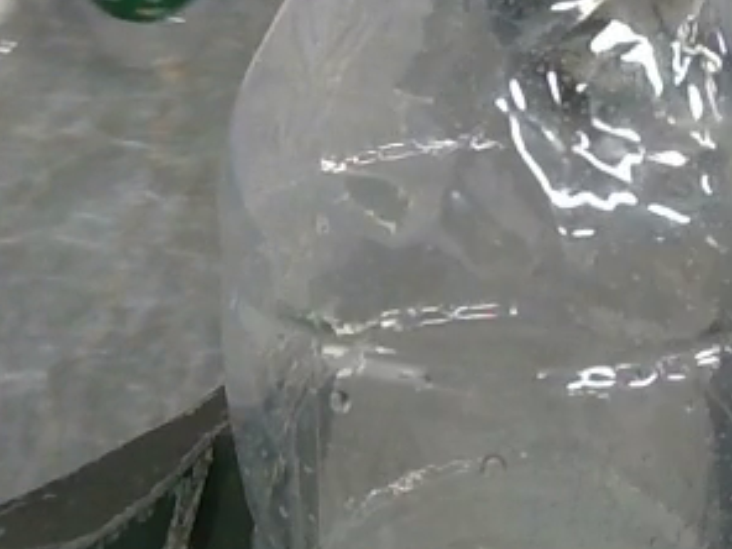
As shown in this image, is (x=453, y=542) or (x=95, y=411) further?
(x=95, y=411)

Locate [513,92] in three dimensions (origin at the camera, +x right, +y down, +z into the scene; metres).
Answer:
(0.011, -0.014, 0.074)

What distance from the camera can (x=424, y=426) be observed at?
0.253 feet

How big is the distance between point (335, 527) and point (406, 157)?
0.102 ft

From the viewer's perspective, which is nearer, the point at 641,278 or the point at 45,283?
the point at 641,278

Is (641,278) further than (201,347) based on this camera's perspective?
No

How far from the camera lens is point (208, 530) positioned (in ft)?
0.316

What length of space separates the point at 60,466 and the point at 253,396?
0.395 m

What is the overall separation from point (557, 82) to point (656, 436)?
30mm

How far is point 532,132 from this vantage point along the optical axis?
7.3 cm

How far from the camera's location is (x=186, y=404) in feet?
1.564

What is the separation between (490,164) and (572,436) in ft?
0.074

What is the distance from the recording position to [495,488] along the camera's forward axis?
0.078 meters

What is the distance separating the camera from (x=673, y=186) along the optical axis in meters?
0.073

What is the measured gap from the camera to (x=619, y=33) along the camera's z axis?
0.242ft

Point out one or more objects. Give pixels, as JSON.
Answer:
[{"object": "plain clear bottle", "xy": [518, 332]}]

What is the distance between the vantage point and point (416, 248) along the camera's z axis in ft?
0.247

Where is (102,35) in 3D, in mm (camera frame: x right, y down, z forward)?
(-146, -135, 571)
